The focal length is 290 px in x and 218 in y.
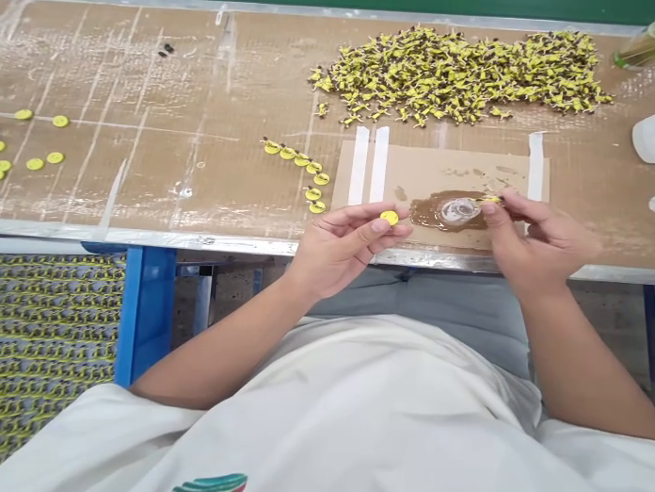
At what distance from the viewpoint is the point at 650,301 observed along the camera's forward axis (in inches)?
21.35

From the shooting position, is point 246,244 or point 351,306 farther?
point 351,306

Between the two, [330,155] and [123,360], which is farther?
[123,360]

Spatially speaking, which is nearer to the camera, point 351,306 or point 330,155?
point 330,155

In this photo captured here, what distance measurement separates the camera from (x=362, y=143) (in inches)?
12.92

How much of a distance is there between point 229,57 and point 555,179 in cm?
44.4

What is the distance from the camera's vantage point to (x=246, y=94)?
342 millimetres

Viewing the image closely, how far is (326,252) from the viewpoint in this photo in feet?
0.86

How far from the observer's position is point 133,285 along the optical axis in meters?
0.47

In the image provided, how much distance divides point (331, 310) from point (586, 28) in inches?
23.62

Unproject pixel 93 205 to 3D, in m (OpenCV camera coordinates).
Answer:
(-0.268, -0.063, 0.351)

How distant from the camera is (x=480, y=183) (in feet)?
1.04

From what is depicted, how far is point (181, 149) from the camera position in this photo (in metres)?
0.35

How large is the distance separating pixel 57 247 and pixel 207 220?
0.45 metres

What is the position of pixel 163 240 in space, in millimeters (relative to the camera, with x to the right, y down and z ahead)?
(-183, -11, 347)

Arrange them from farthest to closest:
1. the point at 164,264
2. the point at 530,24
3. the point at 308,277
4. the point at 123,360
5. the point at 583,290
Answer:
the point at 583,290 > the point at 164,264 > the point at 123,360 > the point at 530,24 > the point at 308,277

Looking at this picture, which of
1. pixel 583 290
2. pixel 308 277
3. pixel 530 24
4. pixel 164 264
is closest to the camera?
pixel 308 277

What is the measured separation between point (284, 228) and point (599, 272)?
13.86 inches

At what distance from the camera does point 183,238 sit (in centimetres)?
34.4

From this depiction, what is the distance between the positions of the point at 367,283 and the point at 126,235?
1.048 ft

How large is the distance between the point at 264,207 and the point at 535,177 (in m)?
0.32

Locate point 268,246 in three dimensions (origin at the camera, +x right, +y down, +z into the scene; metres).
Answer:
(-0.065, -0.001, 0.337)

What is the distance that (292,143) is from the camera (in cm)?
33.8
